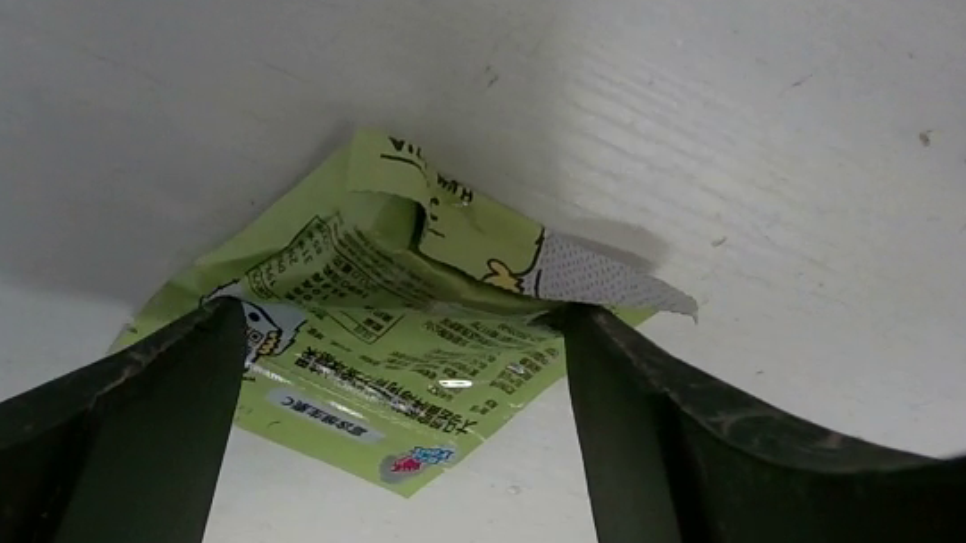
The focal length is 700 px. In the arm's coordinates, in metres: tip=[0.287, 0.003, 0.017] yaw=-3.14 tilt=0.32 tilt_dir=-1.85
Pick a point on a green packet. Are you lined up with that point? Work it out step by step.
Green packet: at (395, 292)
Where the gripper would land: (402, 316)
Offset right in the image ≈ -0.001 m
Offset up in the image ≈ 0.012 m
Image right, in the arm's axes = (cos(yaw), sin(yaw)) = (cos(-3.14), sin(-3.14)) = (-1.000, -0.002)
Image up, in the arm's axes = (-sin(yaw), cos(yaw)) = (0.002, -1.000)
Move = offset right * image right + offset up * image up = -0.001 * (-1.000, -0.002) + 0.012 * (0.002, -1.000) = (0.001, -0.012) m
New position = tip + move = (0.287, 0.003) + (0.001, -0.012) = (0.288, -0.009) m
Distance to move = sqrt(0.001^2 + (-0.012)^2) = 0.012 m
Lined up (within 0.02 m)? 0.012 < 0.02, so yes
